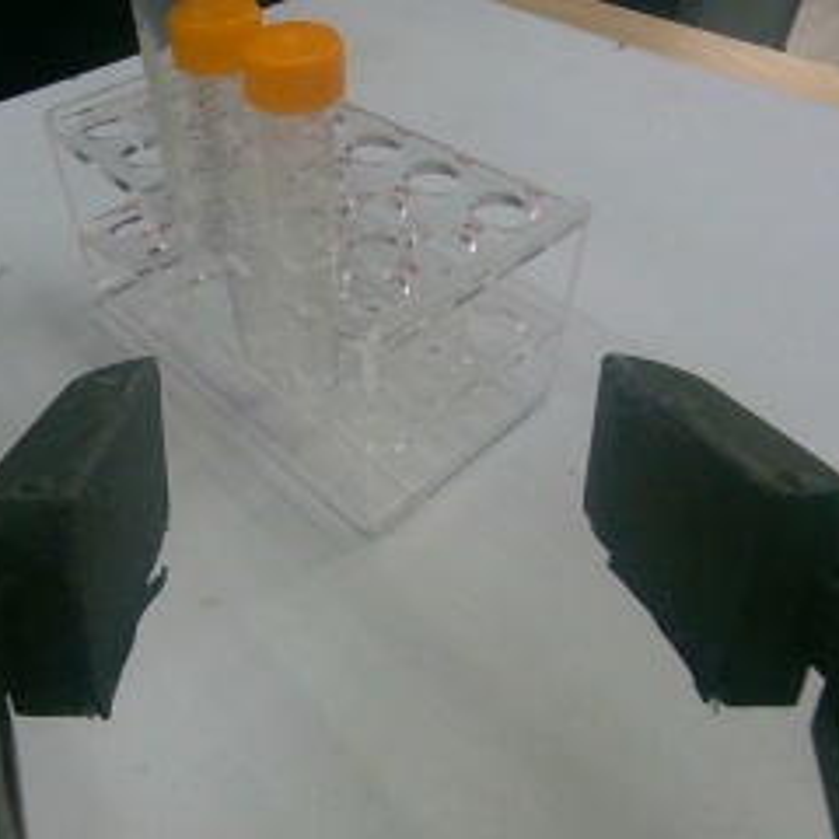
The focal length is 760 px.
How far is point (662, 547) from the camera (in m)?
0.087
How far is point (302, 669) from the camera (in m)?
0.189
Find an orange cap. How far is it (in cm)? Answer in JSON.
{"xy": [295, 50], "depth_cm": 14.9}
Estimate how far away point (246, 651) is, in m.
0.193
